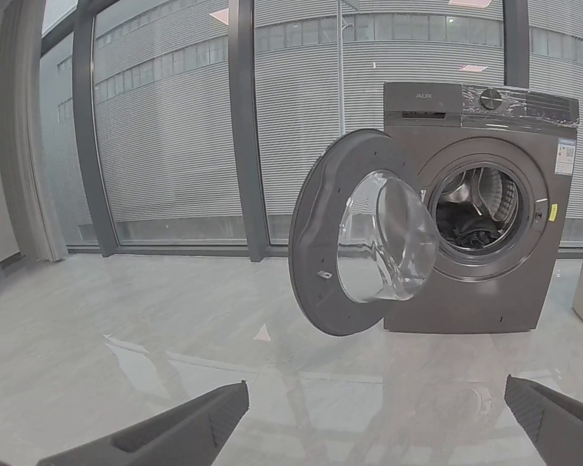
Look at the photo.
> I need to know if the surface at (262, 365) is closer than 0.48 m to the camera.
No.
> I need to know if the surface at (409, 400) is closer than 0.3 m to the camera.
No.
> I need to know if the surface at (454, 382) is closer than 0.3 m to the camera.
No.
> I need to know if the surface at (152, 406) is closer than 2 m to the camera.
Yes.
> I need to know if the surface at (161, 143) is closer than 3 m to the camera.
Yes.
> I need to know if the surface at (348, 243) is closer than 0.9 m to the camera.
Yes.
